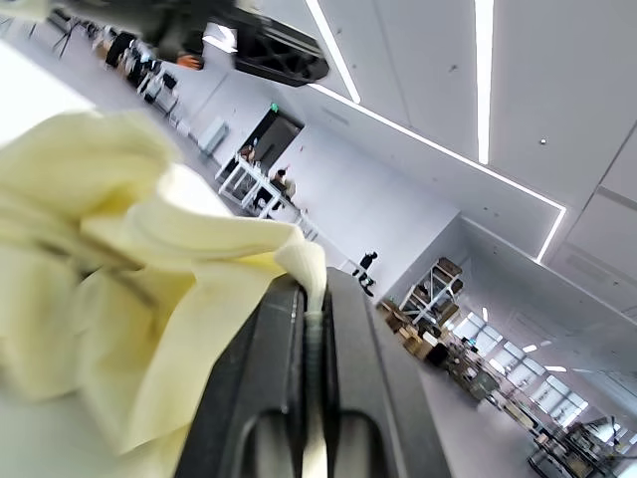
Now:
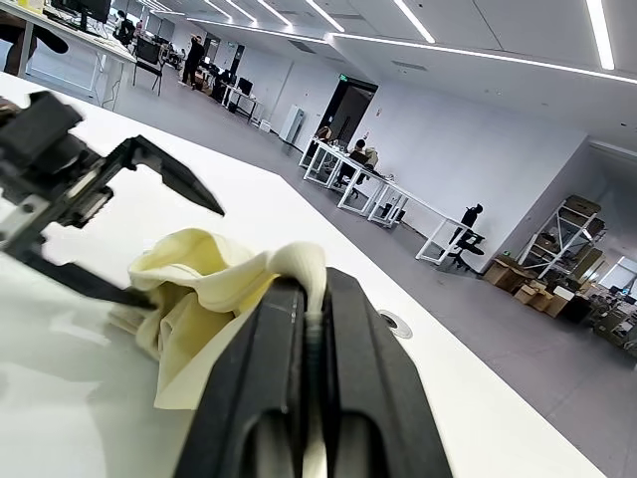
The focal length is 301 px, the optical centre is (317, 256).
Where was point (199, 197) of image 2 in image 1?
moved
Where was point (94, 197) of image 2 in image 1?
out of view
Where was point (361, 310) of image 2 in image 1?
on the gripper
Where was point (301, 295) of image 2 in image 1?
on the gripper
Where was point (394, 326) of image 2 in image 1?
hidden
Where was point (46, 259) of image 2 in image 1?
out of view
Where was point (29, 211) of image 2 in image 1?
out of view
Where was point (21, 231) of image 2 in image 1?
out of view
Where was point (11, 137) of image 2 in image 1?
out of view
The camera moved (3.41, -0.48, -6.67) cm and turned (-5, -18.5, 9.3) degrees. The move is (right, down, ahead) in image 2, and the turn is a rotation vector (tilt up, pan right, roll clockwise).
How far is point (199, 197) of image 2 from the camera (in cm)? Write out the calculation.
In image 1: it moved, so can't triangulate
Estimated depth ≈ 23.2 cm
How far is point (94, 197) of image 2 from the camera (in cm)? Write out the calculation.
In image 1: out of view, so can't triangulate
Estimated depth ≈ 21.0 cm
